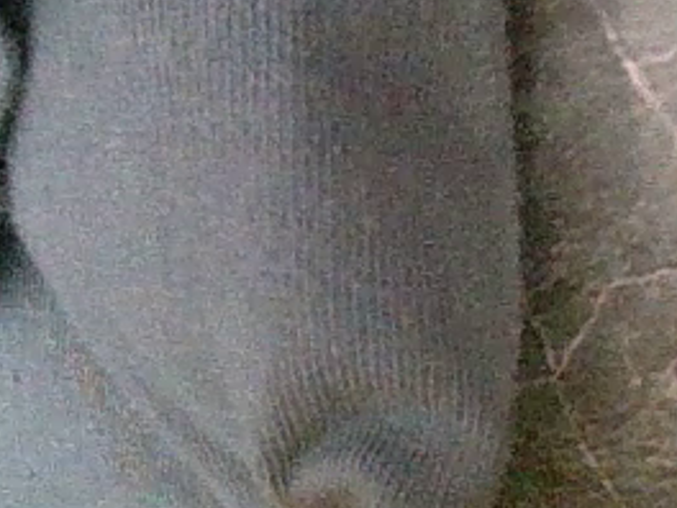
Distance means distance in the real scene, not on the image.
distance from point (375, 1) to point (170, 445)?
About 5.4 centimeters, straight-line.
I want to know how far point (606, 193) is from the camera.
It's 7.2 centimeters away.
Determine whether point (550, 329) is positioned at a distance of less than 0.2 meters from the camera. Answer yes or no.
yes
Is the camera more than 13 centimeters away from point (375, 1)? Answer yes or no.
no
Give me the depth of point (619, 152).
It's roughly 7.0 centimeters from the lens.
